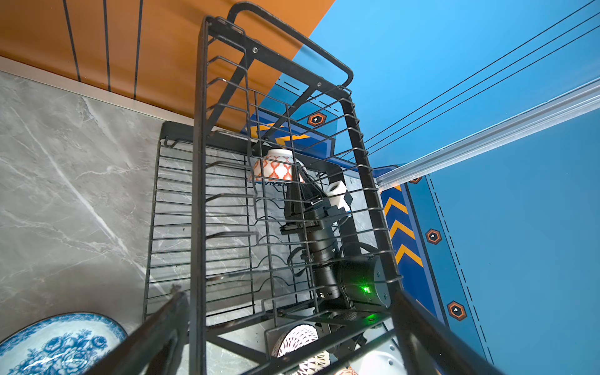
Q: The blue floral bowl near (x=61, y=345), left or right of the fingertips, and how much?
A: 24.9 centimeters left
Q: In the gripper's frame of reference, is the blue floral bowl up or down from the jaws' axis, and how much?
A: 16.1 centimeters down
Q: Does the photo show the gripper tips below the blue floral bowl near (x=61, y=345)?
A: no
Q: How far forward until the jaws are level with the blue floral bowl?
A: approx. 7.2 centimeters
